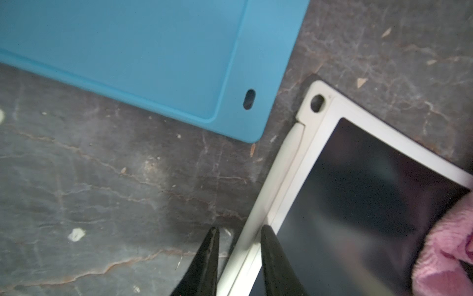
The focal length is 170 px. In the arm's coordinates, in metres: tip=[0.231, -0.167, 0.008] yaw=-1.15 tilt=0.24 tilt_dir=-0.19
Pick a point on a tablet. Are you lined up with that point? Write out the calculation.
Tablet: pixel (357, 192)
Spot straight below the gripper: (238, 238)
Offset right in the image ≈ 0.067 m
Offset up in the image ≈ 0.025 m
Image right, in the arm's axes = (cos(yaw), sin(yaw)) = (cos(-1.15), sin(-1.15)) = (0.408, -0.913)
Image up, in the arm's axes = (-sin(yaw), cos(yaw)) = (0.913, 0.408)
Move = offset right * image right + offset up * image up = 0.067 * (0.408, -0.913) + 0.025 * (0.913, 0.408) = (0.050, -0.051) m
Goal = tip + move = (0.231, -0.167) + (0.050, -0.051) = (0.281, -0.218) m
Length of the move = sqrt(0.050^2 + (-0.051)^2) = 0.071 m
Lined up (within 0.02 m)? 0.071 >= 0.02, so no
